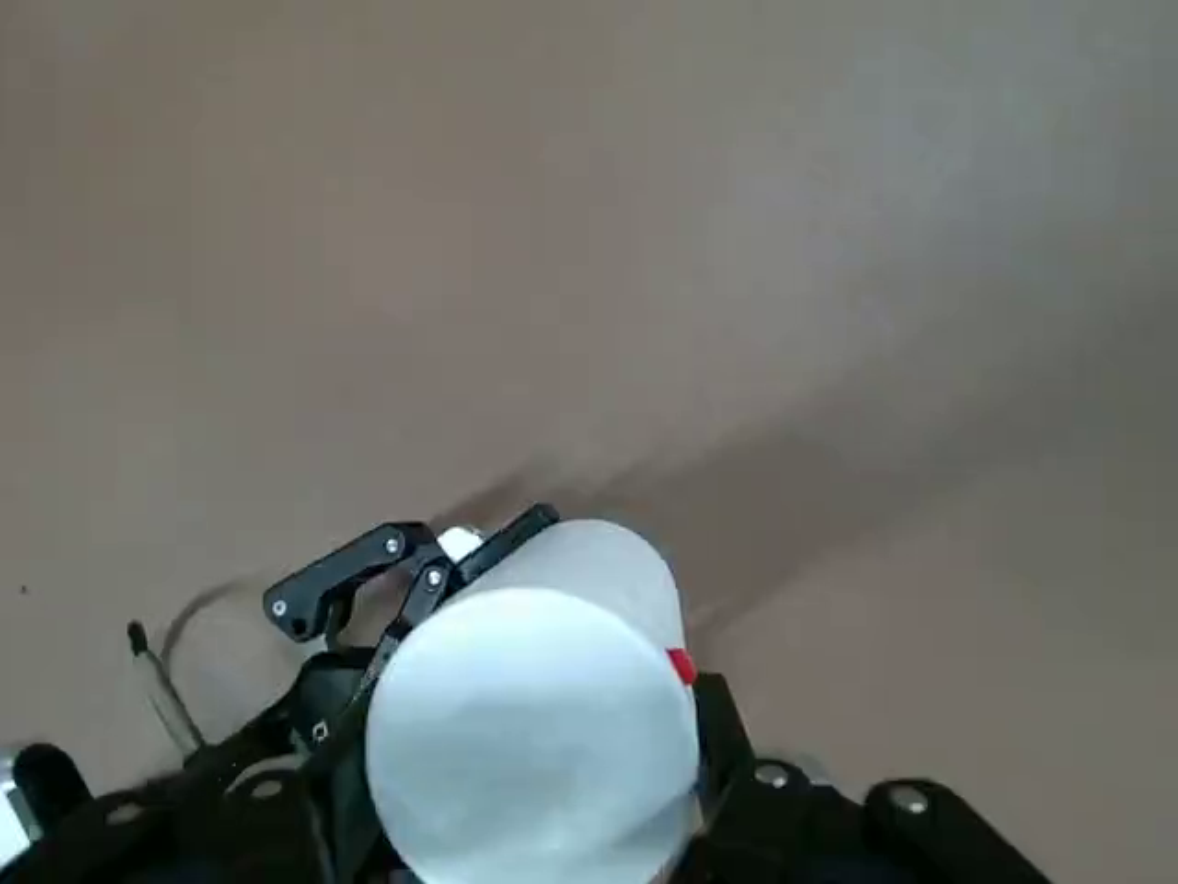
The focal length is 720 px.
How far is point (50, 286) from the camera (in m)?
0.336
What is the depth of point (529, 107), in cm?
31.1
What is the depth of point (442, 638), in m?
0.115
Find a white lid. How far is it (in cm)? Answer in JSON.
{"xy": [534, 746], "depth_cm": 11.5}
